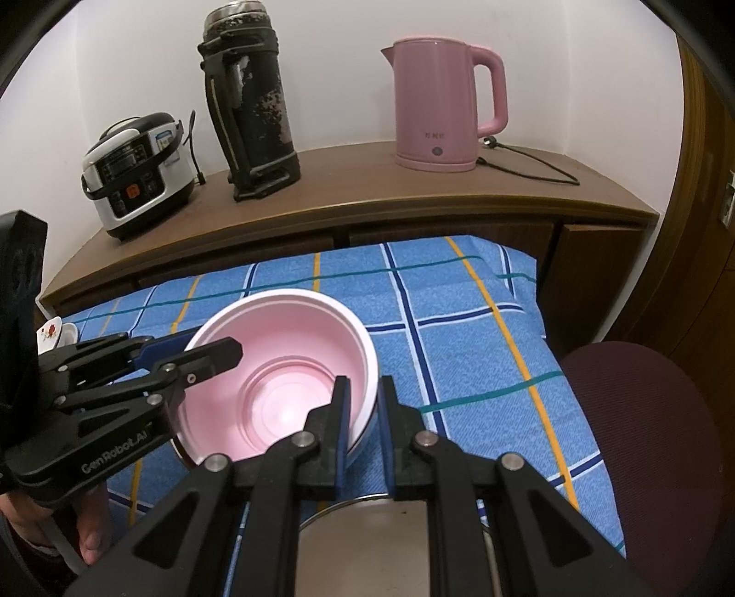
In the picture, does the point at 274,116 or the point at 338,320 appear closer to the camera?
the point at 338,320

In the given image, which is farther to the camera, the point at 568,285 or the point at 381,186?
the point at 568,285

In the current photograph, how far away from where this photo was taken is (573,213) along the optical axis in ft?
1.094

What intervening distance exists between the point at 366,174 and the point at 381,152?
0.168 m

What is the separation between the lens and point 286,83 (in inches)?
18.78

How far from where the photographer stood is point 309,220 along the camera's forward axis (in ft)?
1.079

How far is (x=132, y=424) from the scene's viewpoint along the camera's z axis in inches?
2.78

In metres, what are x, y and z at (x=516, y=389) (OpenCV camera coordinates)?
(0.117, 0.056, 0.181)

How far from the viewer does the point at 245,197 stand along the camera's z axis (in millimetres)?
379

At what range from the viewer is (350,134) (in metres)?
0.591

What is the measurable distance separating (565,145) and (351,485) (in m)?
1.005

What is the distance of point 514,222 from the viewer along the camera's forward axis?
1.155 ft

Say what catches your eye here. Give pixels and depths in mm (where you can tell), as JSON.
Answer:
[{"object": "maroon stool", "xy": [652, 427]}, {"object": "small flowered dish", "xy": [53, 333]}, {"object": "pink kettle", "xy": [440, 105], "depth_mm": 324}, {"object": "rice cooker", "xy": [137, 171], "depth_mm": 305}, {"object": "wooden counter", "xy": [349, 193], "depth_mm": 345}, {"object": "black flask", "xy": [253, 114], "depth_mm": 298}]

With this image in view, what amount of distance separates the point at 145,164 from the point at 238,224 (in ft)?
0.771

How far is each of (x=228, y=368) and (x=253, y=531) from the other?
4.52 inches

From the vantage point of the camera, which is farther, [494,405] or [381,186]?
[381,186]

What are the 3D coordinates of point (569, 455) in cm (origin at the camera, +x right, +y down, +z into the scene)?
(14.7, 9.8, 13.6)

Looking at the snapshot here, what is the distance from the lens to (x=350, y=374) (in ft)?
0.533
